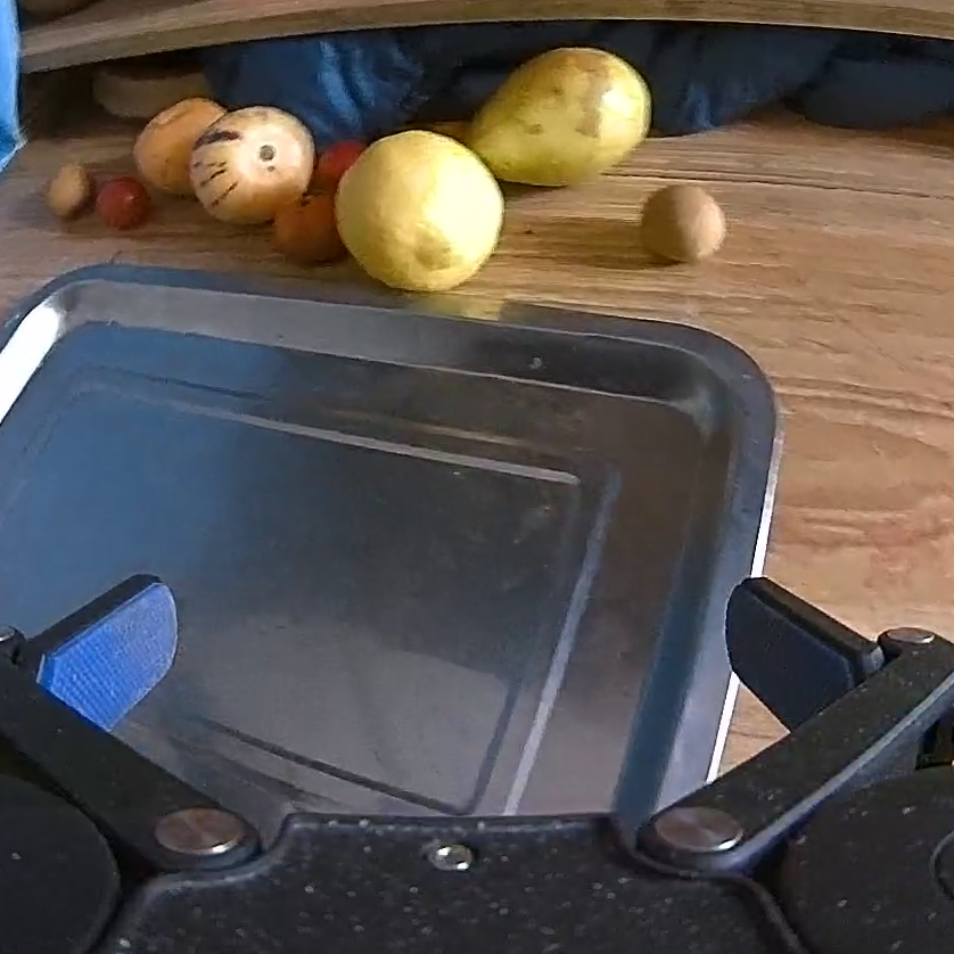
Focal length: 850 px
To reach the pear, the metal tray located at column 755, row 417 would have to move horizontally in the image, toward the left.
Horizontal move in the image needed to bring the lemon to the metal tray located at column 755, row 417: right.
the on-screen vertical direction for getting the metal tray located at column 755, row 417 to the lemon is up
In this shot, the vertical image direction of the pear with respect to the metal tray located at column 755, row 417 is up.
